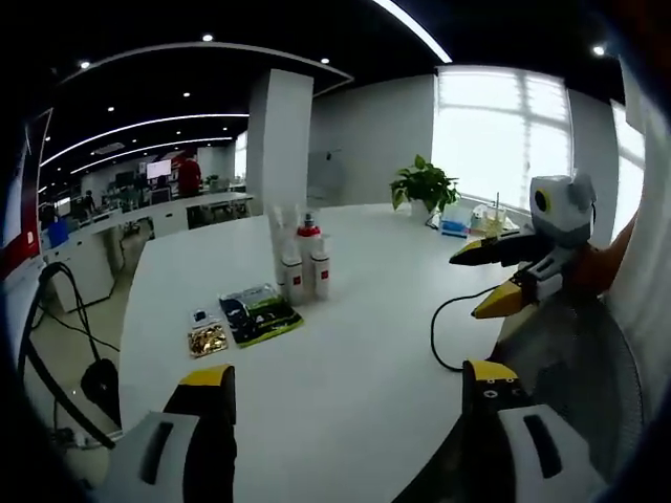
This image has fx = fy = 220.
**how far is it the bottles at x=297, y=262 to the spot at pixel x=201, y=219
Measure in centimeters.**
I get 382.2cm.

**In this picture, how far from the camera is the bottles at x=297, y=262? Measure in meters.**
That's 0.362m.

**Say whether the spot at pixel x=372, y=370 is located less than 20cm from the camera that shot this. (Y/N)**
N

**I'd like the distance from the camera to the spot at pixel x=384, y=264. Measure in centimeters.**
Looks like 58.3cm.

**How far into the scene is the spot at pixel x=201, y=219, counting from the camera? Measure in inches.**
Somewhere near 126.5in.

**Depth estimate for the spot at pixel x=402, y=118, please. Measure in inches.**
Estimated at 91.6in.

